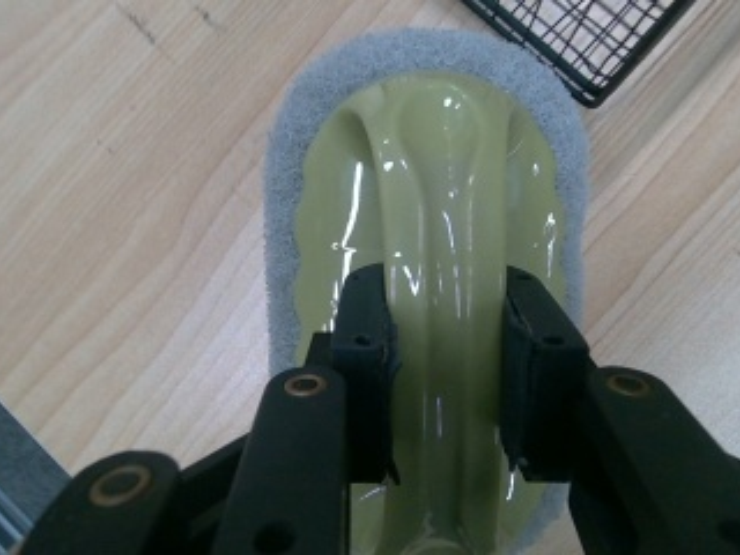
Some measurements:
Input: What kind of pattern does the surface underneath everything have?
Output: It has a light wood-grain pattern with streaky lines.
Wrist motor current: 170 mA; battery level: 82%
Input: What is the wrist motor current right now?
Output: The wrist motor current is 170 mA.
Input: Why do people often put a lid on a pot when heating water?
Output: A lid traps heat and steam, so the water boils sooner.
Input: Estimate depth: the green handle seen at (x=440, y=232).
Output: around 89 millimetres
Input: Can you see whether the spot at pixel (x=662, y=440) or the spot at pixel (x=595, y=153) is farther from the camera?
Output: the spot at pixel (x=595, y=153)
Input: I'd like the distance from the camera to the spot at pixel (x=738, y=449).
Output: around 161 millimetres
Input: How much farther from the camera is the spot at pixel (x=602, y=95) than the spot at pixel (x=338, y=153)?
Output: around 38 millimetres
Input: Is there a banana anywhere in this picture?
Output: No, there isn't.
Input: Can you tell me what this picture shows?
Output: A black two-jawed gripper is around the shiny green handle of a grey scrubbing pad on a wooden surface, with the corner of a black wire mesh item nearby.
